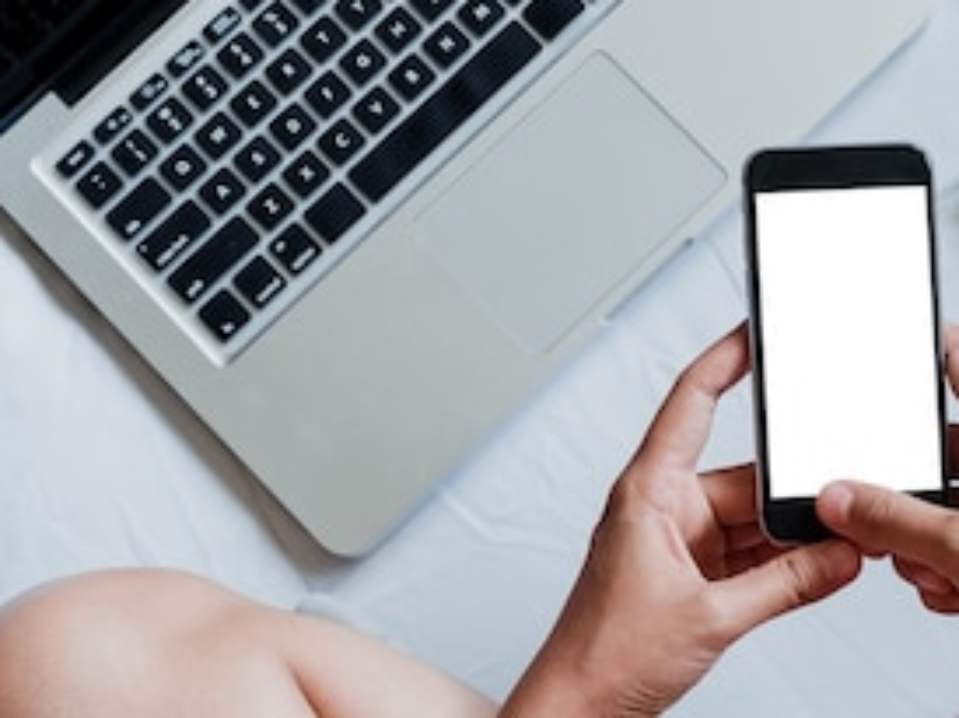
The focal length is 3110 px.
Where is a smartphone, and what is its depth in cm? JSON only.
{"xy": [841, 327], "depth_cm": 106.3}
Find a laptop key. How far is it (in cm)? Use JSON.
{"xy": [446, 110], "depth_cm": 119.7}
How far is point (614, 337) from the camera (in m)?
1.21
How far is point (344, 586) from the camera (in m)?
1.20
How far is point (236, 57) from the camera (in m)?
1.19
